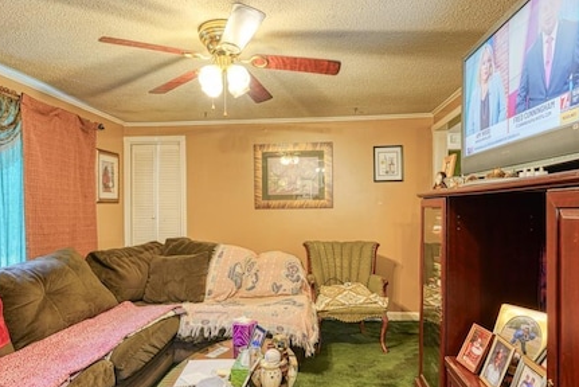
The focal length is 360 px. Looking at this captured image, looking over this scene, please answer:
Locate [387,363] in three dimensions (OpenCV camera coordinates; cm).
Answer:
(79, 138, 287)

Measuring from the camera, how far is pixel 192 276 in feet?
10.9

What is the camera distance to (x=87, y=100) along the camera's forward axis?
3528 millimetres

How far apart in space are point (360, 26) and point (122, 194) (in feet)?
11.2

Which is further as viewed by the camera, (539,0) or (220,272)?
(220,272)

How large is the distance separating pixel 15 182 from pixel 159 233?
5.95ft

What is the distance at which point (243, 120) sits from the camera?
4.32 m

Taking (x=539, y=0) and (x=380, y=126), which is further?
(x=380, y=126)

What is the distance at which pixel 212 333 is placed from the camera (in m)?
2.71

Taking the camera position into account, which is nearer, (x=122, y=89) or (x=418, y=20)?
(x=418, y=20)

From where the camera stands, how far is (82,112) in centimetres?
367

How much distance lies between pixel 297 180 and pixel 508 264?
263cm

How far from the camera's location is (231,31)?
1744 millimetres

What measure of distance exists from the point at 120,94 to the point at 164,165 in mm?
1190

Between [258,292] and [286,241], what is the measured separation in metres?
1.03

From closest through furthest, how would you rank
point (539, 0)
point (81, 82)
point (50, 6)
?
point (539, 0), point (50, 6), point (81, 82)

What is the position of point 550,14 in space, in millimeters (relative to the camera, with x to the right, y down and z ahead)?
(895, -613, 1292)

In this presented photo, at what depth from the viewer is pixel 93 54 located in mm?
2515

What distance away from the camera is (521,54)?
1.45 m

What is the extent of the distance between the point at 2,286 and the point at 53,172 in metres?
1.23

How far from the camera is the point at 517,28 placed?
147cm

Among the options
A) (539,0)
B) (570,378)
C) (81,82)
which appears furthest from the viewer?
(81,82)

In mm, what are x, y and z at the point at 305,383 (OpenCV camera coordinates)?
(113, 1376, 2535)
